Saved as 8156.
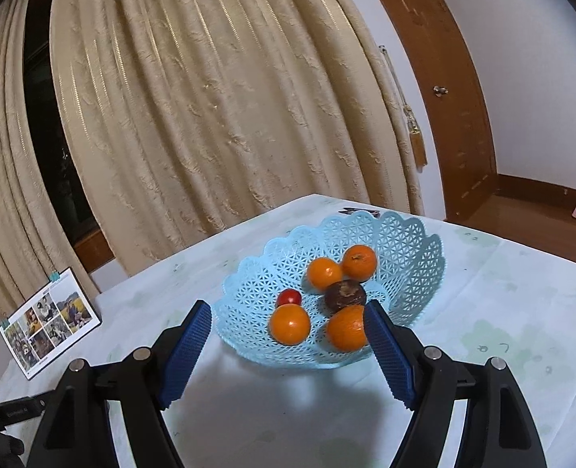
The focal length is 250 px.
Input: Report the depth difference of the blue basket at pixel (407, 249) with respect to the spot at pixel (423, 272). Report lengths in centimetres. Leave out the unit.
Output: 3.6
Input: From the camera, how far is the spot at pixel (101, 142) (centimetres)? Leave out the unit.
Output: 57.9
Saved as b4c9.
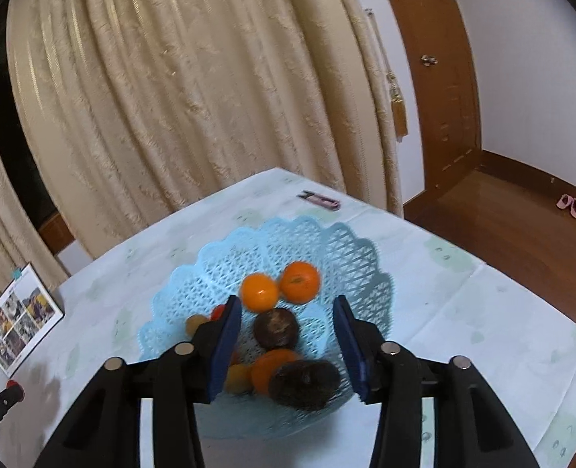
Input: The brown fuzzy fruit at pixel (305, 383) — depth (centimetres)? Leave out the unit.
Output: 9.7
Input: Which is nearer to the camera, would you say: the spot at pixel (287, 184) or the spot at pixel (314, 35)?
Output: spot at pixel (287, 184)
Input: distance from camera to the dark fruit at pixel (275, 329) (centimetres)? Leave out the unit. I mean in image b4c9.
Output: 18.2
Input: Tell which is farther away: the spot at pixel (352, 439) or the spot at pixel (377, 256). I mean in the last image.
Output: spot at pixel (377, 256)
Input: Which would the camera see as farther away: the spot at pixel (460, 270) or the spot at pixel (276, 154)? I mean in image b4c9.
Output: spot at pixel (276, 154)
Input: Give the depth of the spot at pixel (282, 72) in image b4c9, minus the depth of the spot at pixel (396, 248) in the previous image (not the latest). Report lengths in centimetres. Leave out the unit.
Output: 42.1
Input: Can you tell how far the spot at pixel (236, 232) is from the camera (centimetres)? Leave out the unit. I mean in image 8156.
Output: 55.4
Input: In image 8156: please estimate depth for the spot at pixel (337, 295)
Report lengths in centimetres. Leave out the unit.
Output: 21.3
